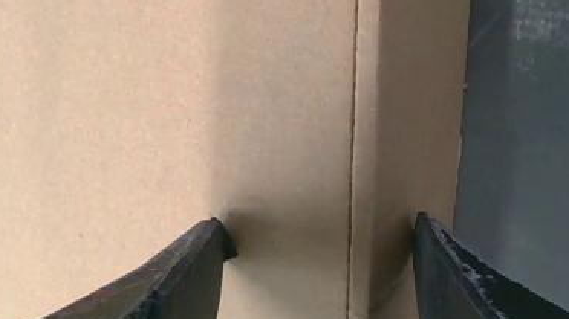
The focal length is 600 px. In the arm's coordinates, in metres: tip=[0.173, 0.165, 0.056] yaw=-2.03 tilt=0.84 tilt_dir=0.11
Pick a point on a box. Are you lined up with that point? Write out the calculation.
Box: pixel (80, 83)
Spot straight below the gripper: (318, 229)
Offset right in the image ≈ -0.068 m
Offset up in the image ≈ 0.034 m
Image right, in the arm's axes = (cos(yaw), sin(yaw)) = (cos(-2.03), sin(-2.03)) = (-0.443, -0.896)
Image up, in the arm's axes = (-sin(yaw), cos(yaw)) = (0.896, -0.443)
Move = offset right × image right + offset up × image up = -0.068 × (-0.443, -0.896) + 0.034 × (0.896, -0.443) = (0.061, 0.046) m
New position = tip + move = (0.173, 0.165) + (0.061, 0.046) = (0.234, 0.211) m
Length of the move = √(0.061² + 0.046²) = 0.076 m
Lined up (within 0.02 m)? 0.076 ≥ 0.02, so no
